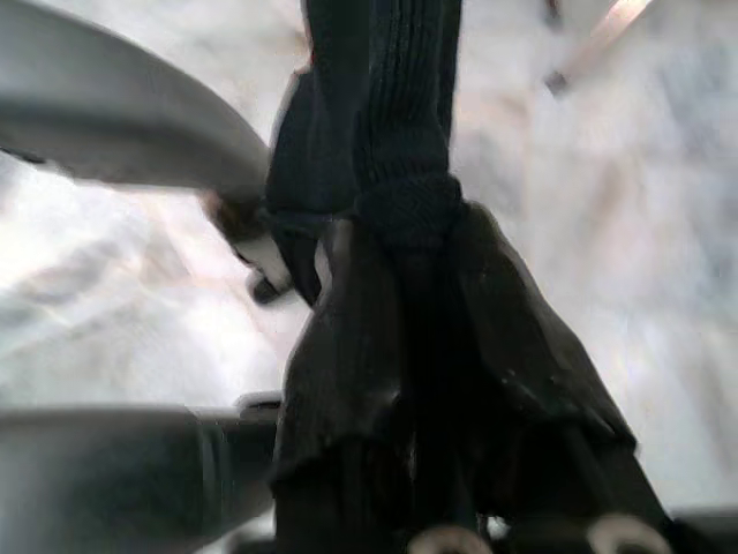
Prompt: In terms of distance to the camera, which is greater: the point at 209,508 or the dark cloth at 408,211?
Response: point at 209,508

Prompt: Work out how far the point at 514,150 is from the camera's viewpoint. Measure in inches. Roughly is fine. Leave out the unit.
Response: 35

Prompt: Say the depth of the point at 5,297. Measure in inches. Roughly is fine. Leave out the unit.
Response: 36

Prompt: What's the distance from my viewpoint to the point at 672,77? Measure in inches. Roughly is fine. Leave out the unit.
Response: 35

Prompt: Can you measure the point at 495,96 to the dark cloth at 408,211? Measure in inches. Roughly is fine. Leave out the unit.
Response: 37

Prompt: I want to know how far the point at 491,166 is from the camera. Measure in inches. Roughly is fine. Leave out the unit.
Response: 35

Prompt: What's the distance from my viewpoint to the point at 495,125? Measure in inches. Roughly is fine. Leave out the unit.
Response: 35

